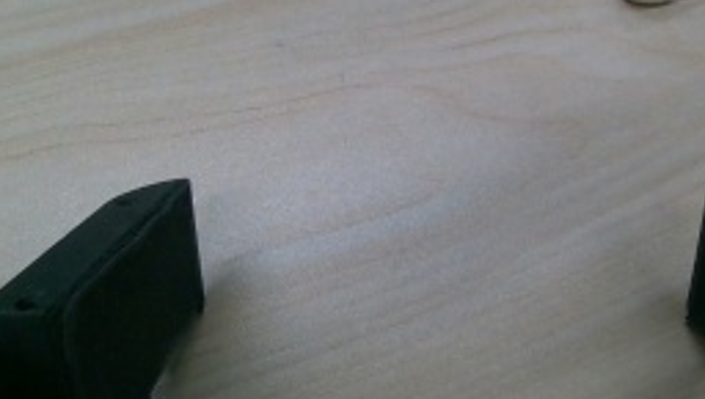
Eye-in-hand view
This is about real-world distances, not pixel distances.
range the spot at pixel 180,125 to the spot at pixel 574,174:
7.7 cm.
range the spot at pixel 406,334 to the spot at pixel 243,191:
4.0 cm.
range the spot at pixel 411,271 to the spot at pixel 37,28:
9.7 cm.
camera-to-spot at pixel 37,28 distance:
13.2 cm.
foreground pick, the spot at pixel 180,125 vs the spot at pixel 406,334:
The spot at pixel 406,334.
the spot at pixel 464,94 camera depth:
11.9 cm.
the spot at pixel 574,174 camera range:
10.9 cm.
